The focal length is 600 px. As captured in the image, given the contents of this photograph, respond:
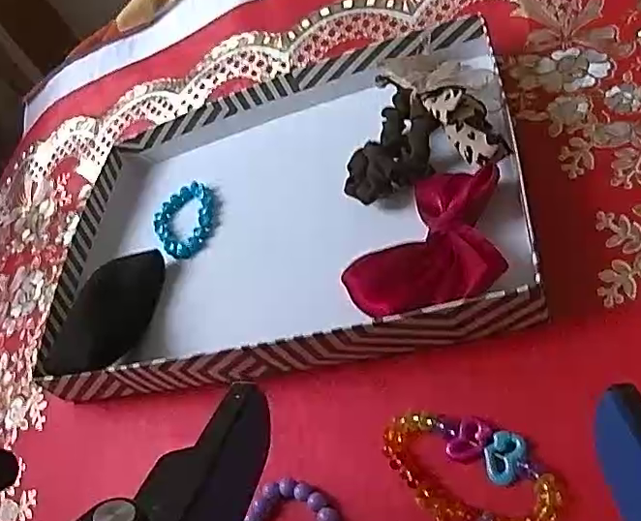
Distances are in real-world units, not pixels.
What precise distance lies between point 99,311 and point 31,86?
677 mm

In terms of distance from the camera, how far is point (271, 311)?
35.3 cm

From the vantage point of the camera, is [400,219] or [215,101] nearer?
[400,219]

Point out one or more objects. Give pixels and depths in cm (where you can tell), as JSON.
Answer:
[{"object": "blue bead bracelet", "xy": [187, 220]}, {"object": "black bow", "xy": [114, 297], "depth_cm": 38.0}, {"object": "brown scrunchie", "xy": [385, 157], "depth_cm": 34.7}, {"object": "purple bead bracelet", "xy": [293, 520]}, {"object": "multicolour bracelet", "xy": [477, 472]}, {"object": "striped tray", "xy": [322, 346], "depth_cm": 29.0}]

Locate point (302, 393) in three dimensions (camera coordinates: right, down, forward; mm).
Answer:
(-11, 70, 311)

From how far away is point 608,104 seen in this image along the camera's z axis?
32.5 centimetres

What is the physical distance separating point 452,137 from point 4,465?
0.288m

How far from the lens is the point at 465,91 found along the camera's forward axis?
0.994 feet

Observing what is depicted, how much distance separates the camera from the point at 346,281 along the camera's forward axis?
304 millimetres

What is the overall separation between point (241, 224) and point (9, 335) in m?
0.260

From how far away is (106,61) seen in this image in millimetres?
585

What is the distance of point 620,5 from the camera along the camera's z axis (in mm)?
365

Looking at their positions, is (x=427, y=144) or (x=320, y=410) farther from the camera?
(x=427, y=144)

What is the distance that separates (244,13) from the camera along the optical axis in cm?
50.4

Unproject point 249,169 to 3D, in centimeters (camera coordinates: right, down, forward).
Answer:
(-5.4, -6.7, 44.2)

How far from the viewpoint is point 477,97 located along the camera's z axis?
1.043ft

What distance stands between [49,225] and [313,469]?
409 mm
